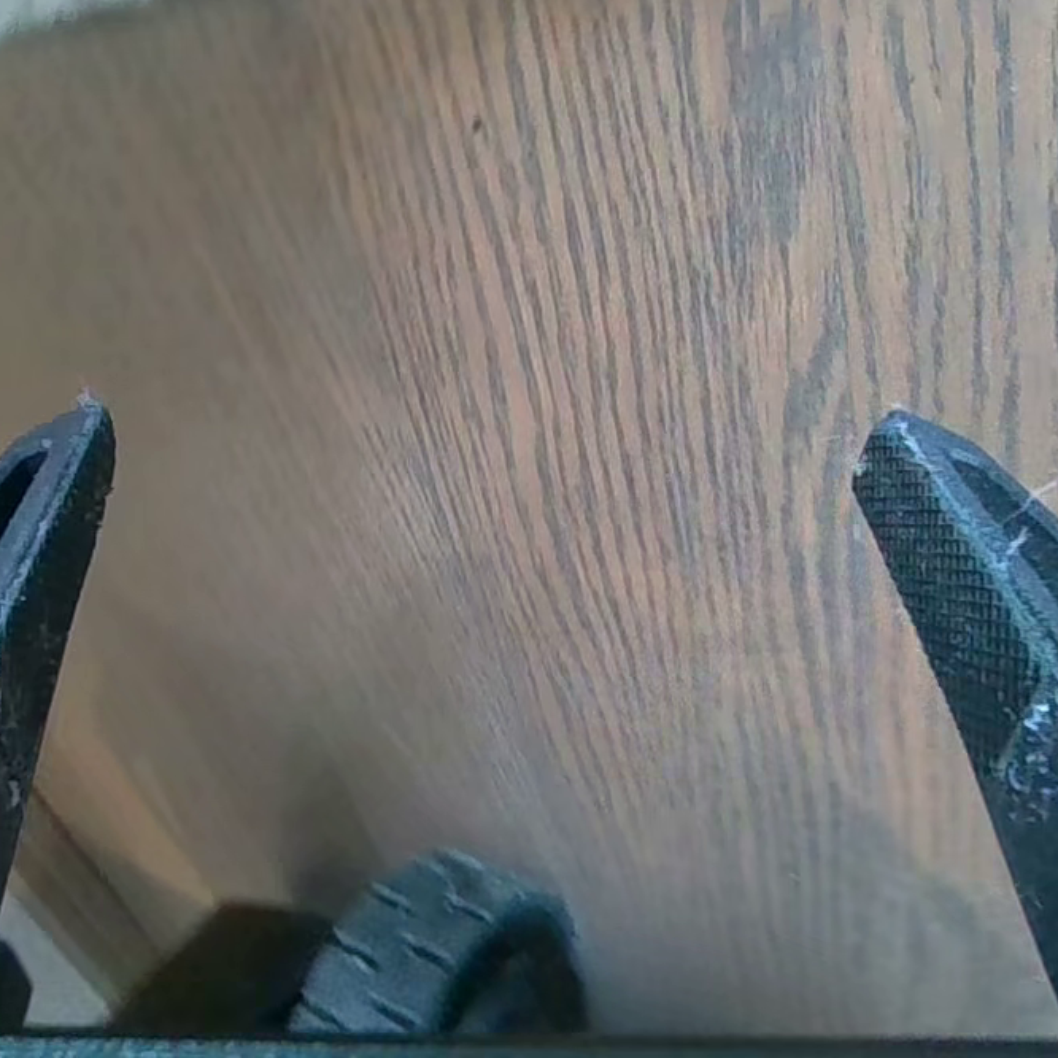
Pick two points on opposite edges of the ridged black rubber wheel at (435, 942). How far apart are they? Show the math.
Physical size ≈ 9.9 cm
Opposite edges: (328, 942), (569, 942)
Apparent size = 569 − 328 = 241 px
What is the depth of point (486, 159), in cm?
22.5
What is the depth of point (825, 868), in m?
0.308
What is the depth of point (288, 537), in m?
0.382
